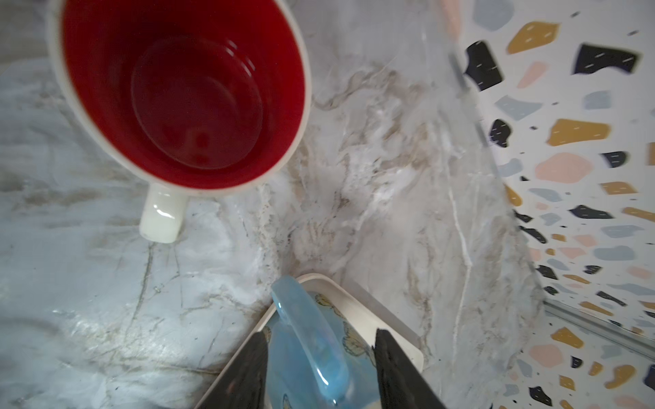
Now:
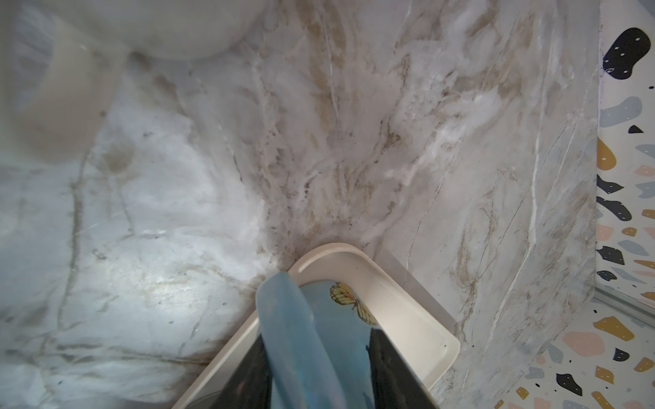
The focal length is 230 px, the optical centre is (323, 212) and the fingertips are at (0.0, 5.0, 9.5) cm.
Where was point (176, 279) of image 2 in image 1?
[202, 305]
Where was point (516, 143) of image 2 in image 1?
[434, 195]
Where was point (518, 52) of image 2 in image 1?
[420, 143]
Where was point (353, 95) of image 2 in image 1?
[315, 179]
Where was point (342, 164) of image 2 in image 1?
[312, 220]
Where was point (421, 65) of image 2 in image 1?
[357, 158]
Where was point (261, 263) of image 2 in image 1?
[259, 291]
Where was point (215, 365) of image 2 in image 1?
[223, 372]
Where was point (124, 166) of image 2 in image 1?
[179, 233]
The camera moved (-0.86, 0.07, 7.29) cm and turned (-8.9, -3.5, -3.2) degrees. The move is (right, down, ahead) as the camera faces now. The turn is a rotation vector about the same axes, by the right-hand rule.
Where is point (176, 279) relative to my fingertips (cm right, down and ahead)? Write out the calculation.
In image 1: (202, 305)
Lens distortion: small
Without the rotation = (202, 305) rotated by (8.9, 3.5, 3.2) degrees = (221, 258)
Parallax in x = 221 - 176 = 45 px
Pixels from centre = 221 - 323 = -102 px
Depth = (focal length * move right - pixels from centre * move ahead) / parallax = (230 * (-0.86) - (-102) * 7.29) / 45 = (-197.8 - (-743.58)) / 45 = 545.78 / 45 = 12.1 cm
Right of the camera ~ -7.7 cm
Down from the camera ~ 3.3 cm
Offset = (right, down, depth) - fingertips = (-7.7, 3.3, 12.1) - (0.0, 5.0, 9.5) = (-7.7, -1.7, 2.6) cm
Between the fingers? no
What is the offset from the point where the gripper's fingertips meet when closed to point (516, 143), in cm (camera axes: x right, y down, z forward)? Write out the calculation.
In image 1: (434, 195)
Lens distortion: small
Without the rotation = (434, 195) rotated by (8.9, 3.5, 3.2) degrees = (456, 164)
Parallax in x = 456 - 516 = -60 px
Pixels from centre = 456 - 323 = 133 px
Depth = (focal length * move right - pixels from centre * move ahead) / parallax = (230 * (-0.86) - 133 * 7.29) / (-60) = (-197.8 - 969.57) / (-60) = -1167.37 / (-60) = 19.5 cm
Right of the camera ~ 16.4 cm
Down from the camera ~ -5.5 cm
Offset = (right, down, depth) - fingertips = (16.4, -5.5, 19.5) - (0.0, 5.0, 9.5) = (16.4, -10.5, 10.0) cm
Between the fingers? no
